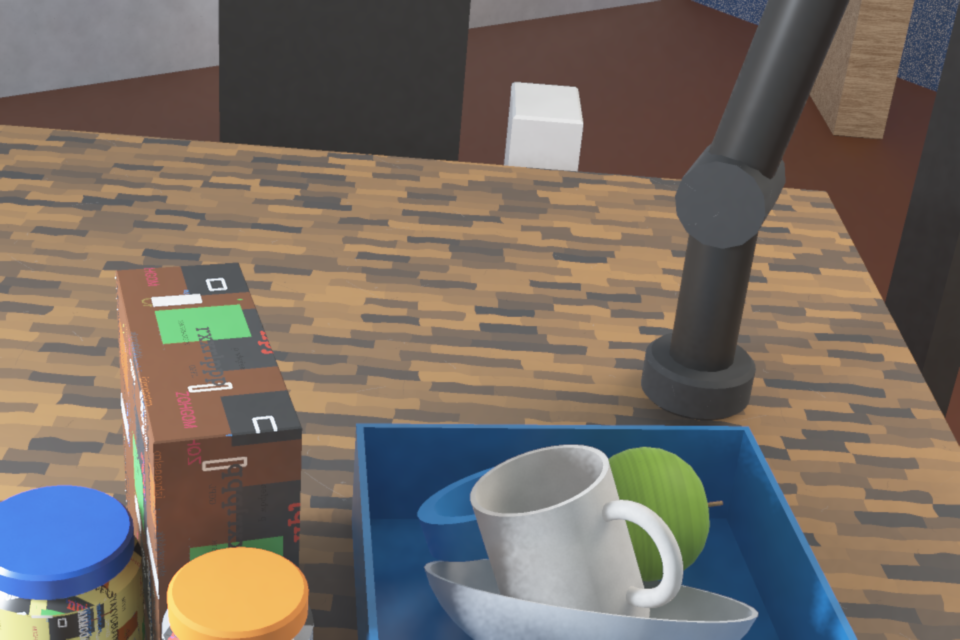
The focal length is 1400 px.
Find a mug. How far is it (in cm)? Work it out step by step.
Location: (569, 534)
Opposite edges: (491, 565), (655, 513)
Size in the image = √((655 - 491)² + (565 - 513)²) = 172 px
Real size ≈ 9.4 cm
Depth = focal length · real size / size in the image = 1400 · 9.4 / 172 = 76.5 cm
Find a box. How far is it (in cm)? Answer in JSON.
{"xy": [202, 424], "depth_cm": 64.6}
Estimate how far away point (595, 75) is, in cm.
408.9
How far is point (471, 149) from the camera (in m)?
3.493
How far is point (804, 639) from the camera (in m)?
0.813
